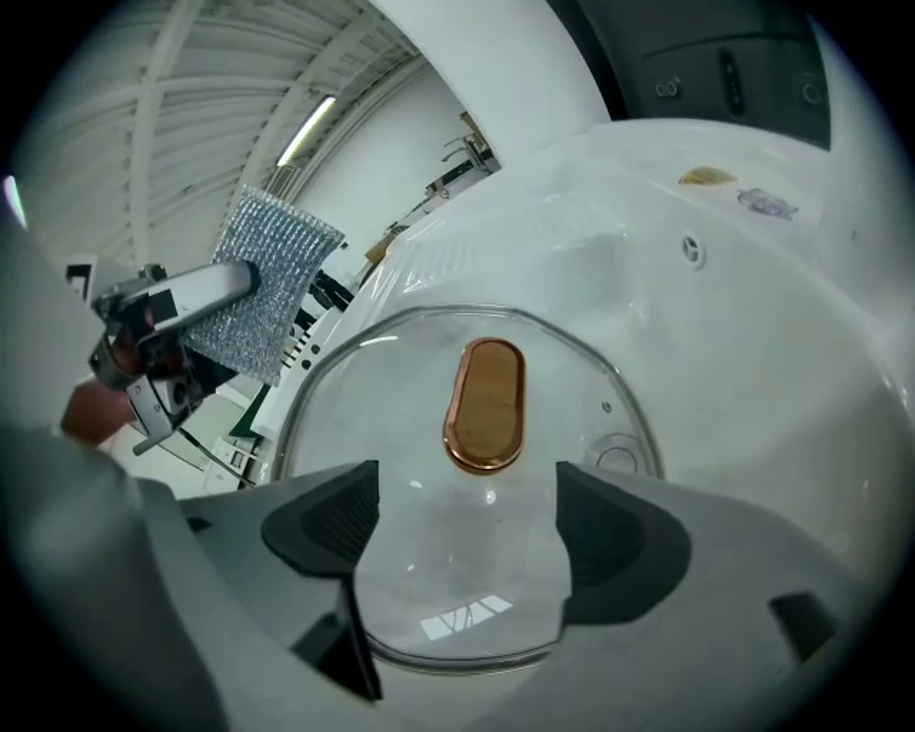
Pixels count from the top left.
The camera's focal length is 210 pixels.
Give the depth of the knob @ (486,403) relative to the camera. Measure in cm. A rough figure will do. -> Roughly 10 cm.
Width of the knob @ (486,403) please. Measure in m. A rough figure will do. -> Best guess: 0.03 m.
